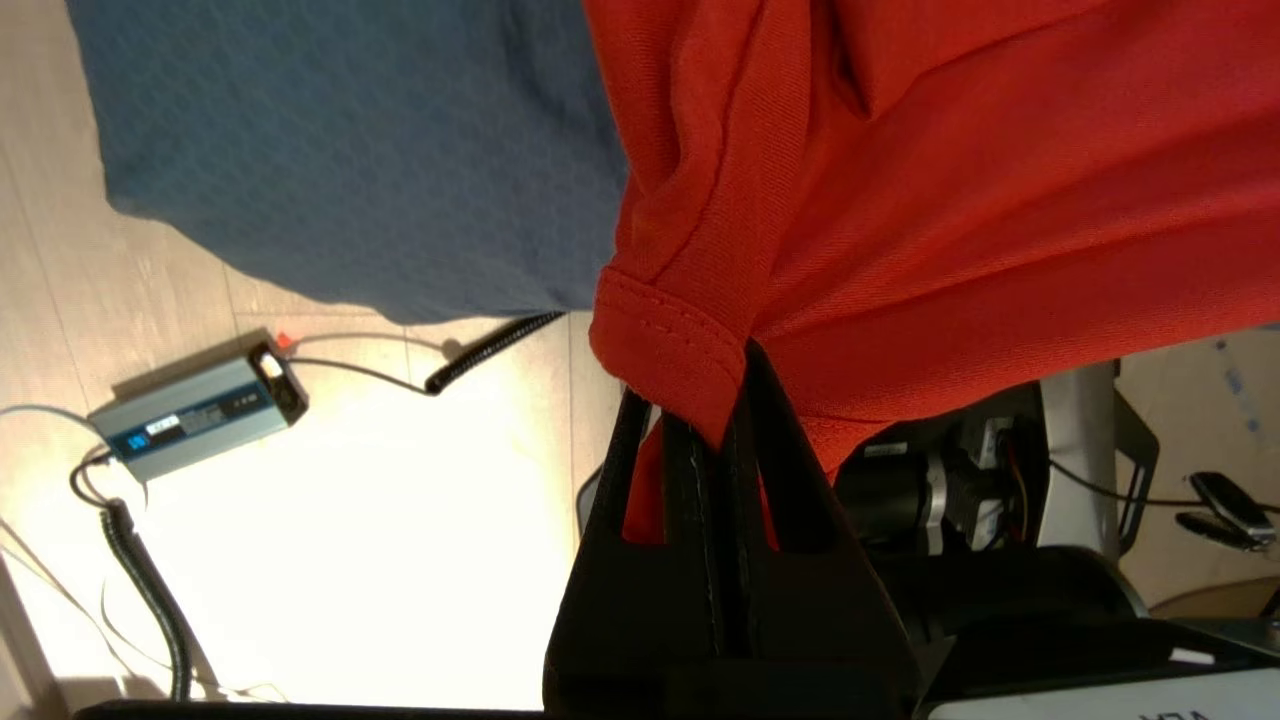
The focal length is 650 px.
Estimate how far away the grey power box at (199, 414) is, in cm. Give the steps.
Physical size ≈ 23.9 cm
Edges: (112, 451), (291, 377)
Size in pixels = √((291 - 112)² + (451 - 377)²) = 194 px
Depth = focal length × physical size / size in pixels = 650 × 23.9 / 194 = 80.1 cm
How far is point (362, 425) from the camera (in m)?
0.851
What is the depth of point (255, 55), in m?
0.181
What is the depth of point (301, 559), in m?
0.906
